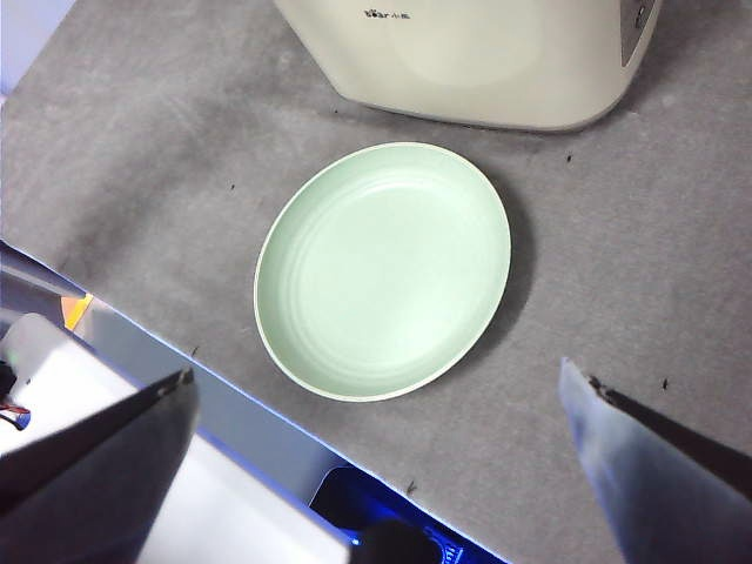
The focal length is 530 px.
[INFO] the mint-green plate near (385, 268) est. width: 0.20 metres
